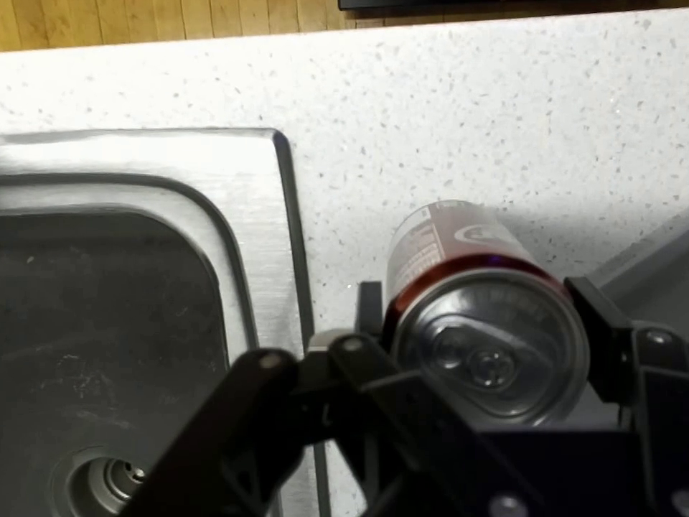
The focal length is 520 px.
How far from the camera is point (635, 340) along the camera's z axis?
11.6 centimetres

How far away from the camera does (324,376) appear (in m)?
0.120

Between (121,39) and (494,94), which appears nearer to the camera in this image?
(494,94)

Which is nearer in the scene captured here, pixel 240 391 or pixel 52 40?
pixel 240 391

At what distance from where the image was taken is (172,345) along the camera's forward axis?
1.457 ft

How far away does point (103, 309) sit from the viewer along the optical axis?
0.442m

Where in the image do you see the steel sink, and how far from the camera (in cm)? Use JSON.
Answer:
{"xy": [265, 230], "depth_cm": 26.9}

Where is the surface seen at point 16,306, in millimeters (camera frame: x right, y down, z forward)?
(-270, 40, 451)

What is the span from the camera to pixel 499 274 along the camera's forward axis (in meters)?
0.136

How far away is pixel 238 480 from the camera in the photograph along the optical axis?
0.313ft

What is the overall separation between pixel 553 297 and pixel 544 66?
0.147 m

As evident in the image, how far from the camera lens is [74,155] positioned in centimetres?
27.3

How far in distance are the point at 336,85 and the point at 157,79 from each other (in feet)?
0.287

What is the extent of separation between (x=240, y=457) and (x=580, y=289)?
110 mm

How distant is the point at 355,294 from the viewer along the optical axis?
276 mm

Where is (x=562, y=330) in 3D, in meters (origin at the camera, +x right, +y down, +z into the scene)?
(0.058, 0.019, 0.136)

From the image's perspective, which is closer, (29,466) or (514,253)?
(514,253)

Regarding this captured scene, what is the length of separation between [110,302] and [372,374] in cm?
38.4
